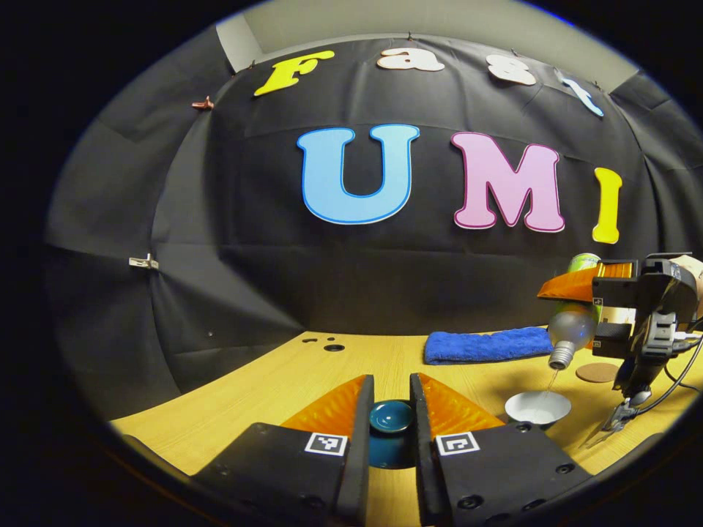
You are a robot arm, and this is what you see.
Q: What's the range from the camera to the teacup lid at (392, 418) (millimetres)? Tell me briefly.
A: The distance between the lens and the teacup lid at (392, 418) is 99 mm.
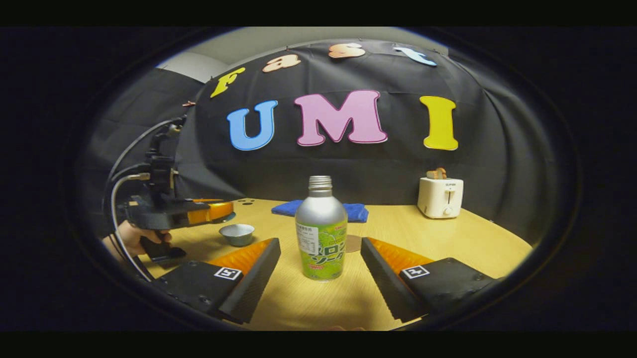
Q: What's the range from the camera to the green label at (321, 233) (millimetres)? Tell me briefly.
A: The distance between the lens and the green label at (321, 233) is 163 mm.
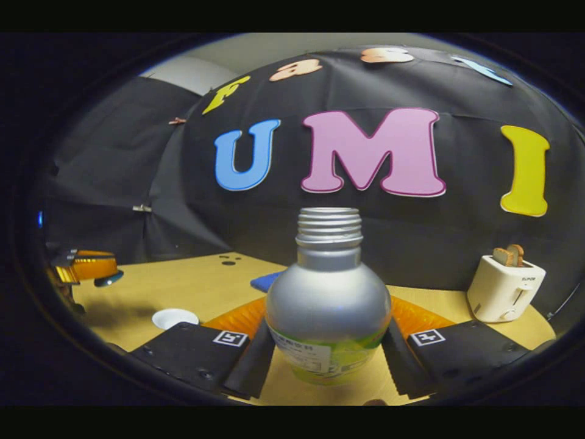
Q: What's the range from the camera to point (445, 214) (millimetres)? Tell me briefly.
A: The distance between the lens and point (445, 214) is 351 mm.
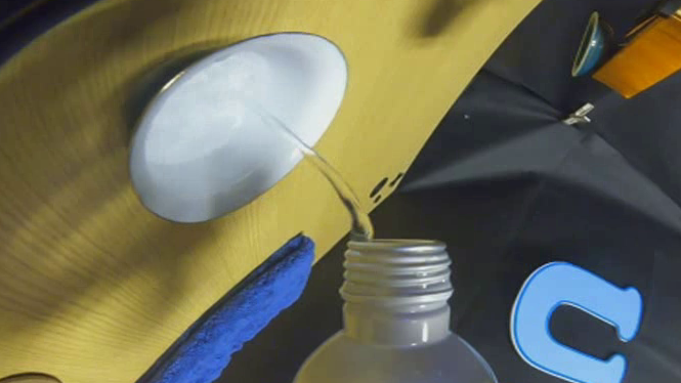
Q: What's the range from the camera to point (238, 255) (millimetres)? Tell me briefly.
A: The distance between the lens and point (238, 255) is 340 mm.
